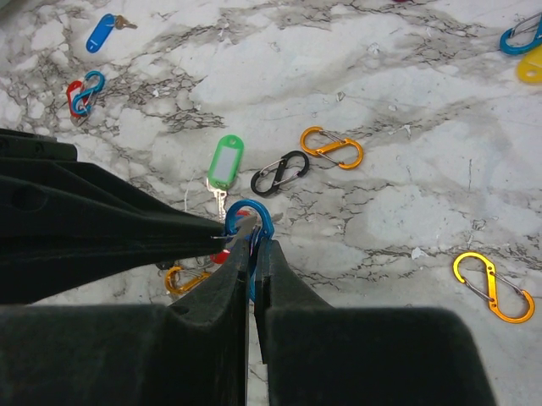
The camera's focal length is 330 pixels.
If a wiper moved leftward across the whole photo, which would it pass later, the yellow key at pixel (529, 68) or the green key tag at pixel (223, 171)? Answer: the green key tag
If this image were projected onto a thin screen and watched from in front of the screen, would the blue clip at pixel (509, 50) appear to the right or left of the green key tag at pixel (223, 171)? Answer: right
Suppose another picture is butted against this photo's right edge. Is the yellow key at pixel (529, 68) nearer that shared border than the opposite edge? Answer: yes
